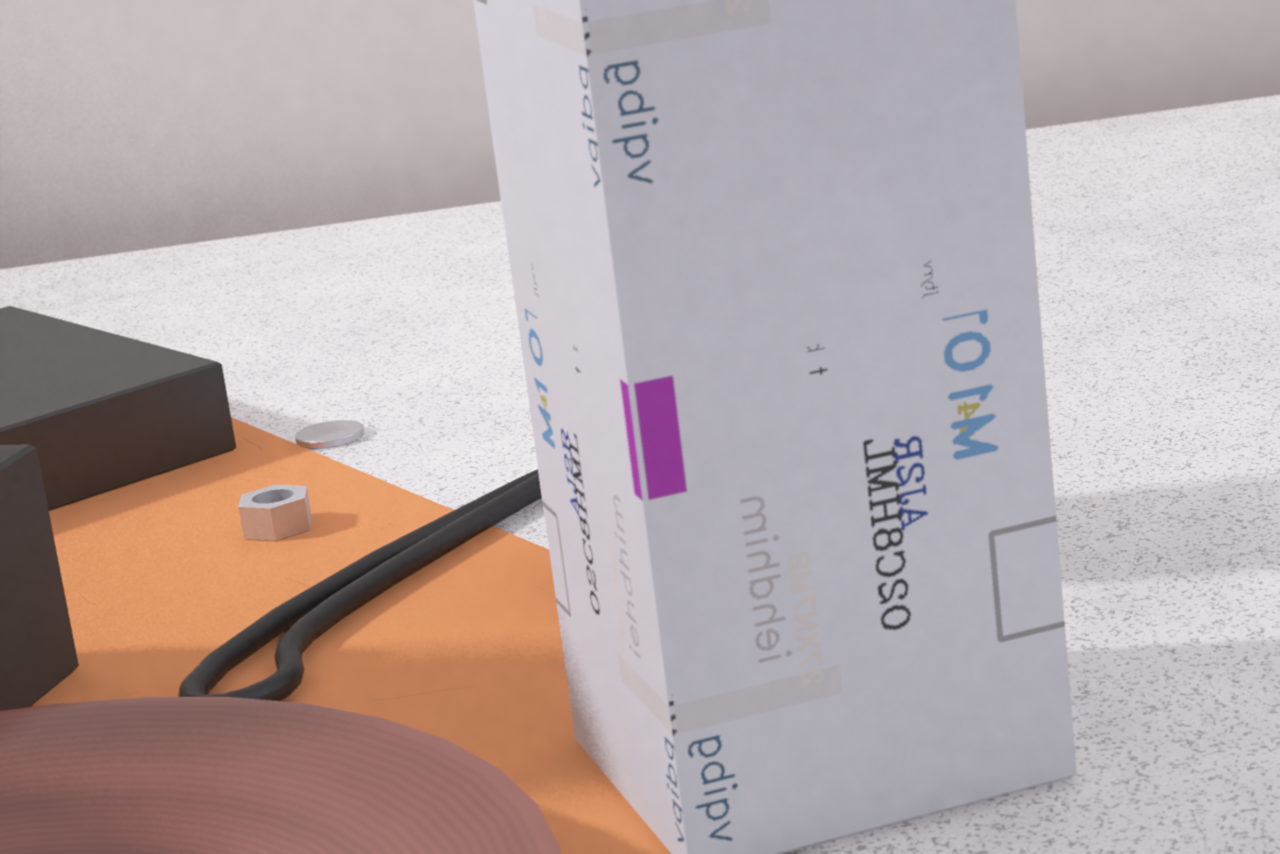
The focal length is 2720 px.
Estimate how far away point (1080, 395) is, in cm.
68.6
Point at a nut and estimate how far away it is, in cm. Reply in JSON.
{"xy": [275, 512], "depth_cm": 65.0}
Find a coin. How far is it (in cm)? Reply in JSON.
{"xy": [329, 434], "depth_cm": 72.5}
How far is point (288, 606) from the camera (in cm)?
59.2
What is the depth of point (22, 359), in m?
0.748
